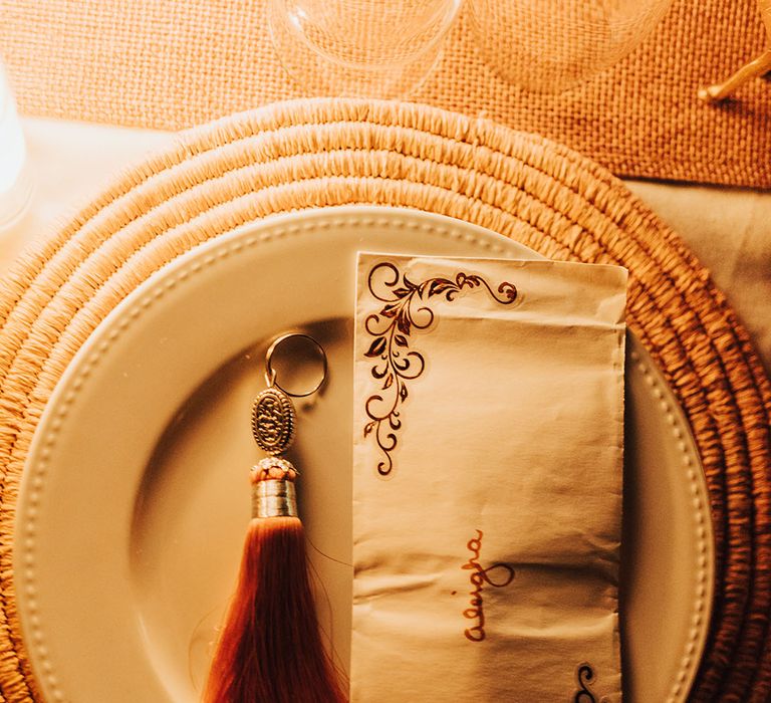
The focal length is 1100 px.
Query: Depth of the metal ring from the viewer? Roughly is fine.
Result: 434 mm
Query: distance camera the white ceramic plate
Roughly is fine.
Result: 434 mm
Query: depth of the surface at (x=306, y=531)
Roughly is fine.
Result: 436 mm
Query: Q: distance between the white ceramic plate at (x=195, y=458) and the red tassel at (x=273, y=619)? Roughly is fine.
Result: 70 mm
